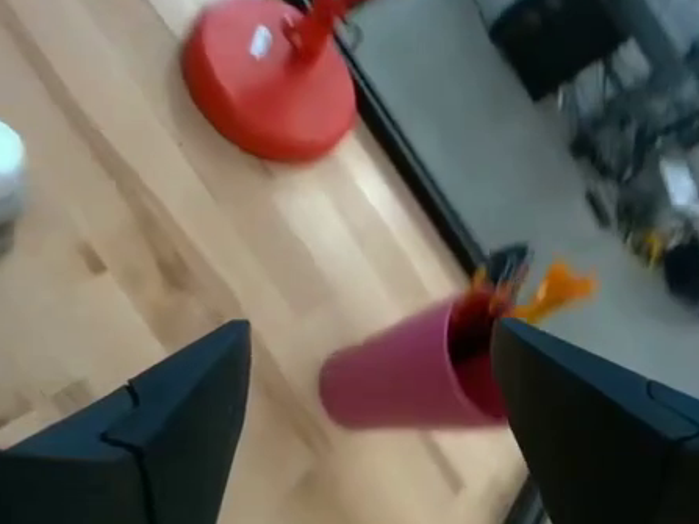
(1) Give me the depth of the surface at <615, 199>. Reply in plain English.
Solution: Its depth is about 272 cm.
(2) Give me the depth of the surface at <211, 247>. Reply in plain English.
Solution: Its depth is about 34 cm.
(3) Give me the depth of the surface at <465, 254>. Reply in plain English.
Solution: Its depth is about 48 cm.
